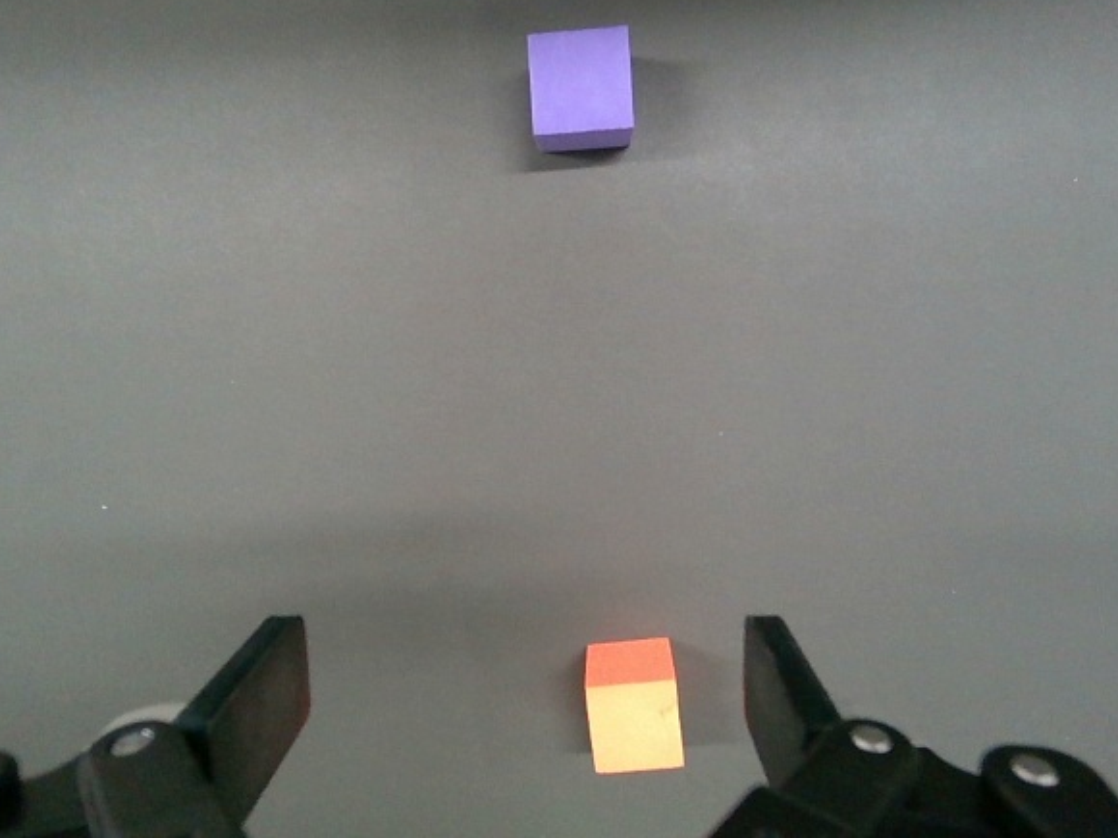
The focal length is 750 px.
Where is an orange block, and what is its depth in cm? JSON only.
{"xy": [629, 675], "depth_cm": 50.8}
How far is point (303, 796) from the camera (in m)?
0.58
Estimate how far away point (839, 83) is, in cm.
49.4
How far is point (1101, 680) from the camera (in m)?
0.53
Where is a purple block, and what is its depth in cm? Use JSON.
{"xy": [579, 68], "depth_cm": 44.5}
